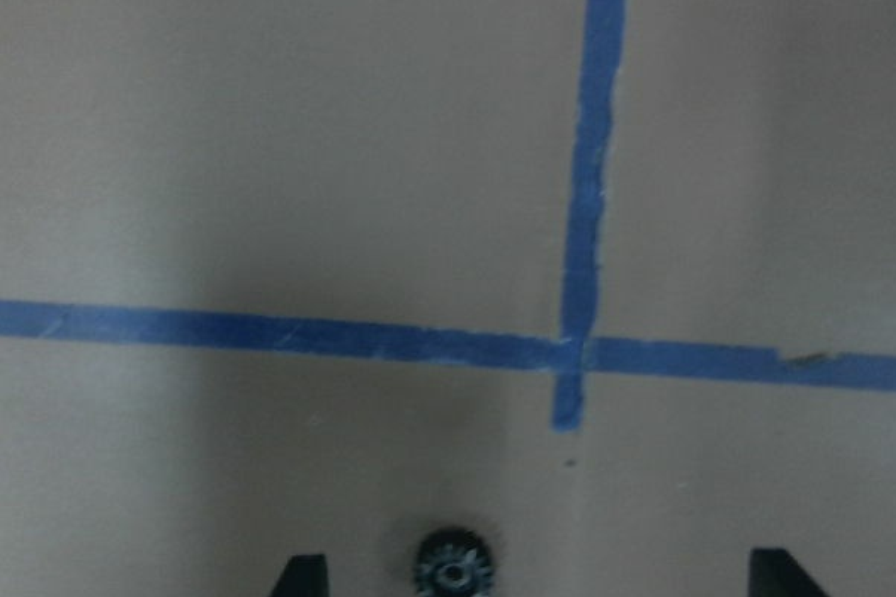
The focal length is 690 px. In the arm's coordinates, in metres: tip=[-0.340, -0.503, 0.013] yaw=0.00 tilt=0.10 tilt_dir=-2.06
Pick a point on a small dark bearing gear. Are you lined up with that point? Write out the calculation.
Small dark bearing gear: pixel (454, 560)
Spot straight below the gripper: (531, 514)
Error right in the picture ≈ -0.020 m
Error up in the picture ≈ -0.014 m
Picture right, in the arm's axes = (cos(yaw), sin(yaw)) = (cos(0.00), sin(0.00)) = (1.000, 0.000)
Picture up, in the arm's axes = (-sin(yaw), cos(yaw)) = (0.000, 1.000)
Move = error right · picture right + error up · picture up = -0.020 · (1.000, 0.000) + (-0.014) · (0.000, 1.000) = (-0.020, -0.014) m
New position = tip + move = (-0.340, -0.503) + (-0.020, -0.014) = (-0.360, -0.517) m
Distance to move = √((-0.020)² + (-0.014)²) = 0.024 m
Lined up (within 0.02 m)? 0.024 ≥ 0.02, so no
